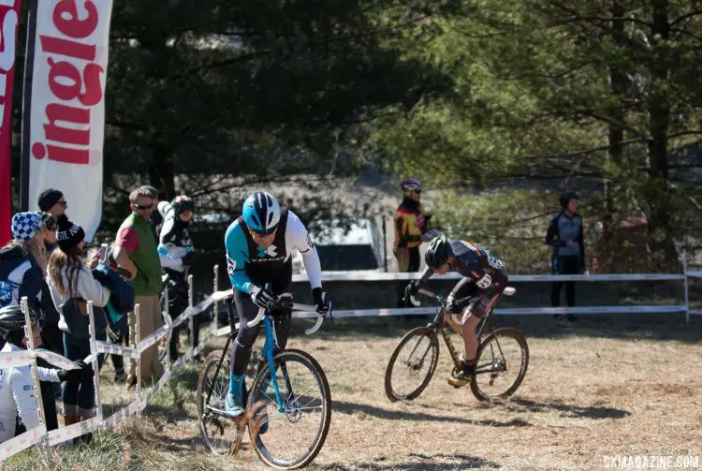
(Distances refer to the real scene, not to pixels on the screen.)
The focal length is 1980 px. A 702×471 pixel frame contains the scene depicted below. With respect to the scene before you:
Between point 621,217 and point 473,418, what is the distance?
16.1m

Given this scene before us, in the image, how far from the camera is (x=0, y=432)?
1179 cm

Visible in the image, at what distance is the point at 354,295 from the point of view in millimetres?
32906

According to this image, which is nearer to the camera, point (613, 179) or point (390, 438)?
point (390, 438)

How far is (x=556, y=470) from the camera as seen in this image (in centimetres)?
1273

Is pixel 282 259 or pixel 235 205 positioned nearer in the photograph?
pixel 282 259

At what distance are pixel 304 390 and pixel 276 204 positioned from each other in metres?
1.24

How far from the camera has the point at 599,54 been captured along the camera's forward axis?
95.9 feet

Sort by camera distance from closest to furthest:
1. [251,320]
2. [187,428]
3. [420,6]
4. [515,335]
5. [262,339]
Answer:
[251,320]
[187,428]
[515,335]
[262,339]
[420,6]

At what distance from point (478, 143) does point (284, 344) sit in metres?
18.0

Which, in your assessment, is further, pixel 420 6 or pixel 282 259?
pixel 420 6

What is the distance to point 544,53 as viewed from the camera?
99.0 feet

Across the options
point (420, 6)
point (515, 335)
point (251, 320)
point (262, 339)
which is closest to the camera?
point (251, 320)

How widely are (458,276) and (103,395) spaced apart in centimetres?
1173

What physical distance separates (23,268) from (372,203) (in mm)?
21207

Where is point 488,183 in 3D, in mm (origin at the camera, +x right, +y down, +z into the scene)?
(2254, -846, 32500)

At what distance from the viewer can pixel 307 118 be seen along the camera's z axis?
30.5m

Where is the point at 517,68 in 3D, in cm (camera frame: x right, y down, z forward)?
(254, -255, 3020)

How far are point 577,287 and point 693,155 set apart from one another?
9.59 ft

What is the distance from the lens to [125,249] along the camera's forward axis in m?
18.2

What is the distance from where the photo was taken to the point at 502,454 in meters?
13.9

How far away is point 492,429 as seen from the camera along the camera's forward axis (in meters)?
16.0

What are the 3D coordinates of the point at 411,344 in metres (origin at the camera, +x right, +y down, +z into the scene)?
(0.56, 1.01, 18.31)
